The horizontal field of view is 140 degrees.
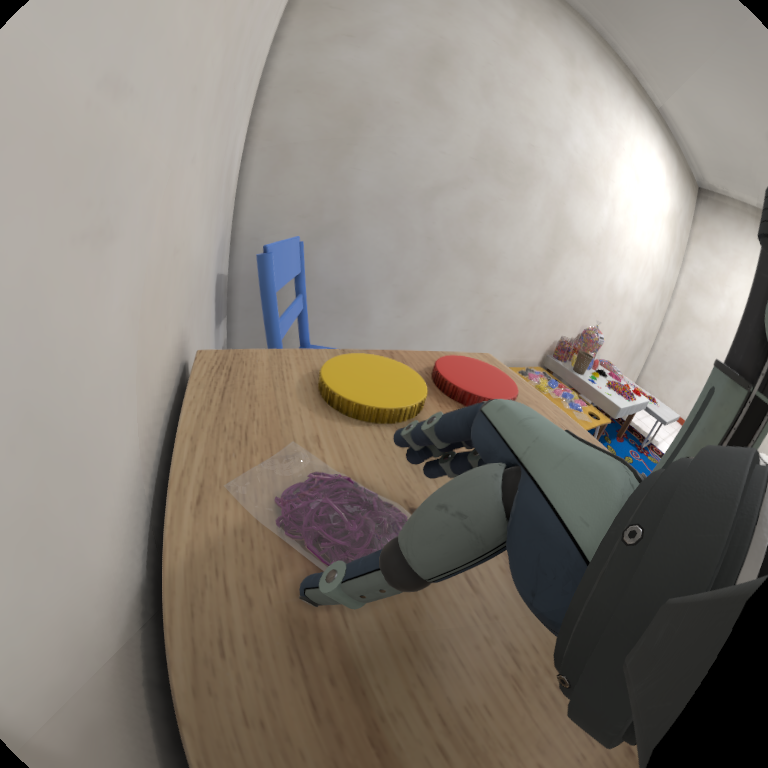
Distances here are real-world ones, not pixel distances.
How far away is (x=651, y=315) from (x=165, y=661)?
3681mm

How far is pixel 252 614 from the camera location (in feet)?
0.359

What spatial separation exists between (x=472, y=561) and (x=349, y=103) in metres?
1.218

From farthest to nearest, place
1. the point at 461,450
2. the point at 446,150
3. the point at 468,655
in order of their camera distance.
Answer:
the point at 446,150, the point at 461,450, the point at 468,655

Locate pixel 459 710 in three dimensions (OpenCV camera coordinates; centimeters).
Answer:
(3.3, 14.4, 8.2)

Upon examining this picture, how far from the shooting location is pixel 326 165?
869 mm

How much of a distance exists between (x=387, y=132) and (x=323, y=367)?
1045mm

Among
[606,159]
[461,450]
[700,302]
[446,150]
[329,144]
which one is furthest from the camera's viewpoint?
[700,302]

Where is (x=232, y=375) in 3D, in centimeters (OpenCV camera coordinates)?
(-14.6, -0.8, 28.0)

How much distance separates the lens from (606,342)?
6.971 ft

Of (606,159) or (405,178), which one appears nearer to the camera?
(405,178)

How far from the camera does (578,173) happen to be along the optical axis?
120.8 cm

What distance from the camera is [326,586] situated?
0.092 meters

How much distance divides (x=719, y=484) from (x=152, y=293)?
10.47 inches

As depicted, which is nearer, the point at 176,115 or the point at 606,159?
the point at 176,115

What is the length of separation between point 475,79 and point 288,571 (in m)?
1.546

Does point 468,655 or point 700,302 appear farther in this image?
point 700,302

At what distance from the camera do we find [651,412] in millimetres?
1611

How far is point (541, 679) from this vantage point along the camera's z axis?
3.68 inches

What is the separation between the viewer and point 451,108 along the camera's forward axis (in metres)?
0.869

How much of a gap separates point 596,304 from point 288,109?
2.134 meters

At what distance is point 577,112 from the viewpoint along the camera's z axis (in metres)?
0.994

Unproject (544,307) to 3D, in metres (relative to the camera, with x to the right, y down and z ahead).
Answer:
(0.922, -0.439, 1.614)
